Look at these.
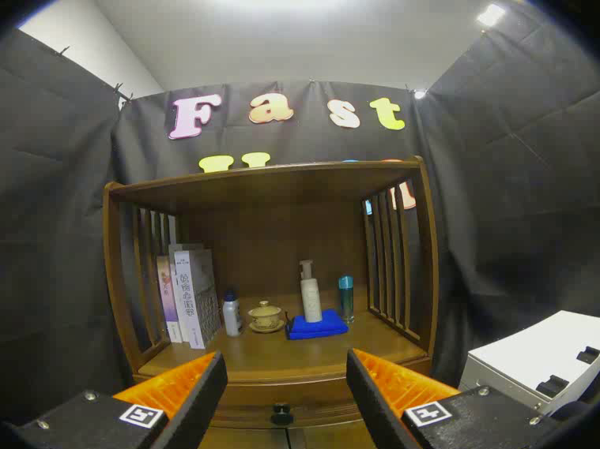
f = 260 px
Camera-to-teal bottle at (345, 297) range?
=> 62.3cm
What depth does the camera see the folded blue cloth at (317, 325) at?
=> 56.8cm
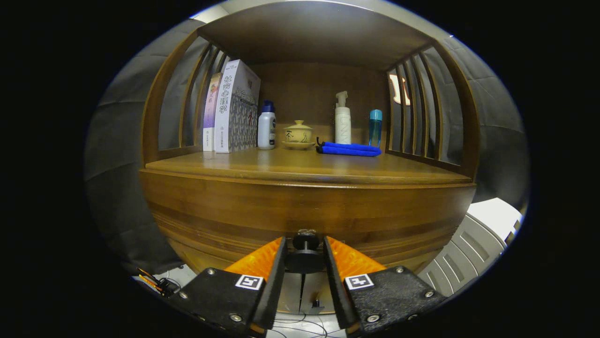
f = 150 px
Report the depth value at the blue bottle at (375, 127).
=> 36.7cm
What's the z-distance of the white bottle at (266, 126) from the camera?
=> 33.6cm
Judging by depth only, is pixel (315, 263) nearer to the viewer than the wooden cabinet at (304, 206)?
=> Yes
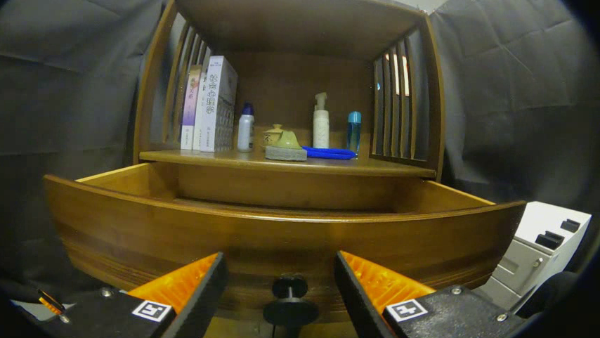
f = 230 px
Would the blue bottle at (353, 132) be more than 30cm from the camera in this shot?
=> Yes
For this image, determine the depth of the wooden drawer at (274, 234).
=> 14.7cm
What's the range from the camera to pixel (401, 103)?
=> 50.3cm
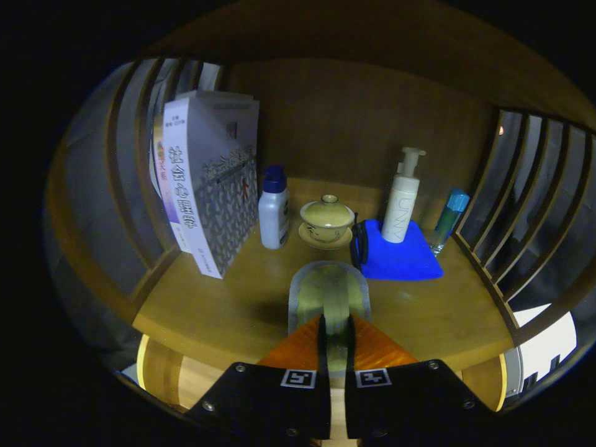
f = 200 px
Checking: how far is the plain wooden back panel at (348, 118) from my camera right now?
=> 29.8cm
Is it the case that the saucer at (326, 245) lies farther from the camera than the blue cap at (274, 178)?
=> Yes
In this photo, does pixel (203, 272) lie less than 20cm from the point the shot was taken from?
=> No
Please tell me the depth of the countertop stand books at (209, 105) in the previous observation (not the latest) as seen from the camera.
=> 45.7cm
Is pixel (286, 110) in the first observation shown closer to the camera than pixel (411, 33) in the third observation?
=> No
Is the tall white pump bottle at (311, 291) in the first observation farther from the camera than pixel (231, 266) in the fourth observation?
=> Yes
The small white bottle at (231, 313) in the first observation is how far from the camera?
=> 55.8cm
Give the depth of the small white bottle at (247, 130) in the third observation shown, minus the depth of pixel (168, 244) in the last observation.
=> 28.3cm
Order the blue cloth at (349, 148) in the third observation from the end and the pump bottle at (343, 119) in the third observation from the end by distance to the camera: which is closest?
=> The blue cloth
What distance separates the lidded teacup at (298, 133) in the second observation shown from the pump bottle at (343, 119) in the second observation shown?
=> 13.3cm
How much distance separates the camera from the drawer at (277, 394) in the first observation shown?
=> 33.9cm
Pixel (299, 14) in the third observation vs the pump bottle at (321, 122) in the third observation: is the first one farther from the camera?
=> No
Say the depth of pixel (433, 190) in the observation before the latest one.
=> 34.3cm
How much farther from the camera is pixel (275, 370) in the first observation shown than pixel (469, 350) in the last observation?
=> 24.7cm
